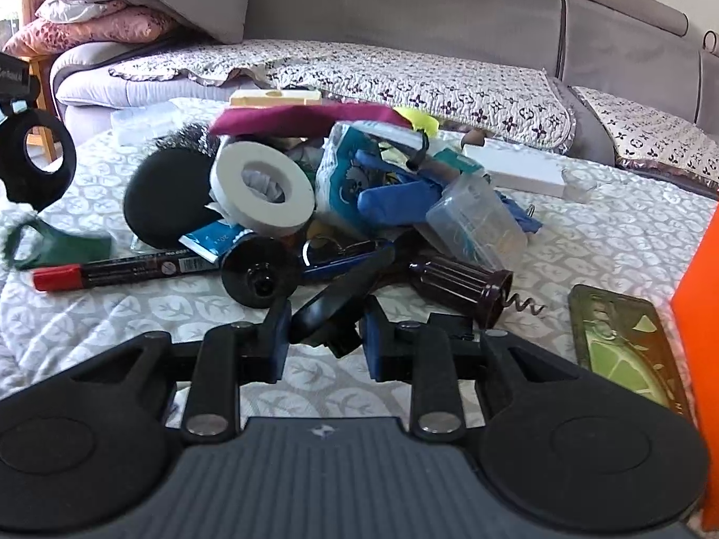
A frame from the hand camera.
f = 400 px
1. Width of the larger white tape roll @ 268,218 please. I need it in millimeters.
About 51 mm across.
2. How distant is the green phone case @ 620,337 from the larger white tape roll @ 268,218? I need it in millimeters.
Looks like 175 mm.
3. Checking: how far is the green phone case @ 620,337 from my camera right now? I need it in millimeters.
The depth is 143 mm.
